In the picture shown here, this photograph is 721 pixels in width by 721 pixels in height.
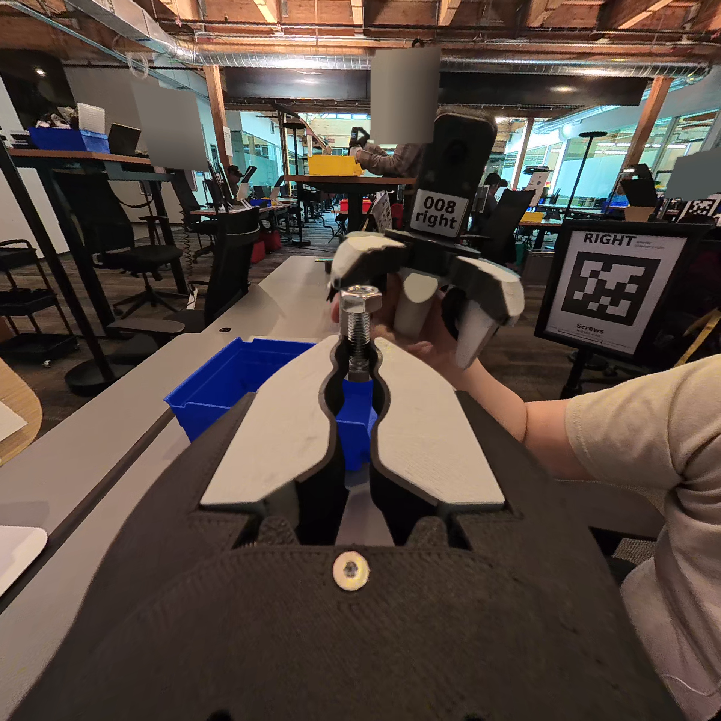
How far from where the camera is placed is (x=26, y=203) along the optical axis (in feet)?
4.473

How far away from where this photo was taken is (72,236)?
76.91 inches

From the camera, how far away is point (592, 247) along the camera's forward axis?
0.697 metres

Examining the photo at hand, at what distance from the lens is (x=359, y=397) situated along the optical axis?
23.40 inches

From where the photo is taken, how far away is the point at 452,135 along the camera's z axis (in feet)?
0.660

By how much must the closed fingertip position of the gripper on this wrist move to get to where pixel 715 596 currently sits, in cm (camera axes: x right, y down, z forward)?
(31.9, 22.0, 12.7)

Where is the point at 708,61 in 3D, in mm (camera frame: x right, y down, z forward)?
(5025, -4319, 4369)

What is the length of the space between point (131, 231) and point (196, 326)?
188.0cm

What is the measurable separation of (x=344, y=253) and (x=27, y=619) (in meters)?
0.447

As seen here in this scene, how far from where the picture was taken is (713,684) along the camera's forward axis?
0.267m

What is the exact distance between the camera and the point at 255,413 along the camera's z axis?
8.7 centimetres

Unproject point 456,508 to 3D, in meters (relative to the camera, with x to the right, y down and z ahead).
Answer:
(0.020, 0.031, 0.063)

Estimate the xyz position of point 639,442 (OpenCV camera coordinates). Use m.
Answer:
(0.276, 0.082, 0.299)

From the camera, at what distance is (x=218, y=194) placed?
3710 millimetres

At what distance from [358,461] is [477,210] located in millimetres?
3853

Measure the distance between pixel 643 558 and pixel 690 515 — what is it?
110.2 centimetres

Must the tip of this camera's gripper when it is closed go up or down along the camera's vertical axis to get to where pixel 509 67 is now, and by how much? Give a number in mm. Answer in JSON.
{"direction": "up", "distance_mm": 4392}

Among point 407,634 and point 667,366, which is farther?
point 667,366

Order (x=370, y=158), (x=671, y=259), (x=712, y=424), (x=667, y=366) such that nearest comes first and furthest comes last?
(x=712, y=424) → (x=671, y=259) → (x=667, y=366) → (x=370, y=158)

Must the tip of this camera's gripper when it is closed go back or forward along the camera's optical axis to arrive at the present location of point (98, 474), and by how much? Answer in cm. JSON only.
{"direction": "forward", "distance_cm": 28.3}

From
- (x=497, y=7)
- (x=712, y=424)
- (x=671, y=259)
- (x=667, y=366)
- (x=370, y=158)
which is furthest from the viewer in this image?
(x=497, y=7)

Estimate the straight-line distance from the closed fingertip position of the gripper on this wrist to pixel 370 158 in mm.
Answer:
1967

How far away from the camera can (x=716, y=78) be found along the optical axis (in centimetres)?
486.2

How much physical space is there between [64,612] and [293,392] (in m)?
0.400

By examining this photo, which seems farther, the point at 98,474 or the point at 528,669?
the point at 98,474

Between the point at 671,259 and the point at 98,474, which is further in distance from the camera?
the point at 671,259
